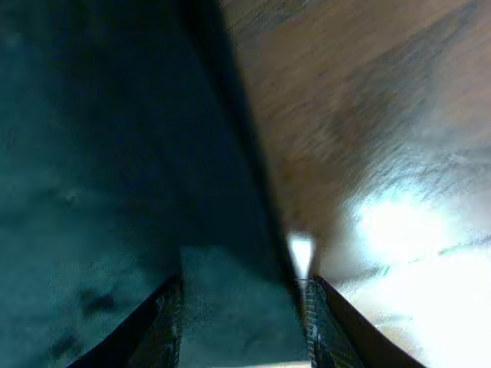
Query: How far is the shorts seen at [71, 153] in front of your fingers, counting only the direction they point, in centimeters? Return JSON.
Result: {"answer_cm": 0.9}
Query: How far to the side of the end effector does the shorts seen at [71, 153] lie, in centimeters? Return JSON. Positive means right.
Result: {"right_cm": -4.4}
